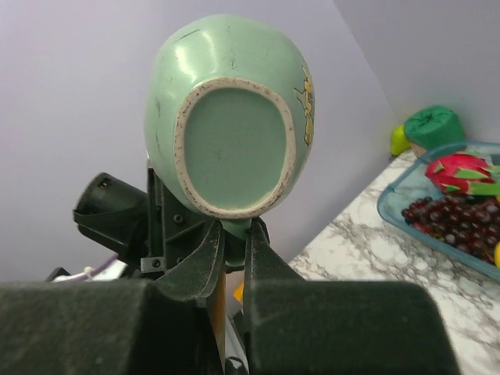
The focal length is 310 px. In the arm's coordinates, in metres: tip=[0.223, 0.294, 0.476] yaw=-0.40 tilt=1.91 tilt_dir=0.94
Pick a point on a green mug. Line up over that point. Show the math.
Green mug: at (230, 120)
Where the gripper would land: (239, 229)
Error right in the image: about 0.031 m (measured parallel to the ground, though from here the point appears left of the landing spot)
Error up in the image: about -0.011 m (measured parallel to the ground, though from here the point appears above the landing spot)
Image right, in the arm's axes = (cos(yaw), sin(yaw)) = (cos(-0.40), sin(-0.40)) = (0.921, -0.389)
Image up, in the arm's axes = (-sin(yaw), cos(yaw)) = (0.389, 0.921)
Move = error right * image right + error up * image up = 0.031 * (0.921, -0.389) + (-0.011) * (0.389, 0.921) = (0.024, -0.022) m
Goal = tip + move = (0.223, 0.294) + (0.024, -0.022) = (0.247, 0.272) m
Distance to move = sqrt(0.024^2 + (-0.022)^2) = 0.033 m
Lined up to begin with (within 0.02 m)? 0.033 >= 0.02, so no
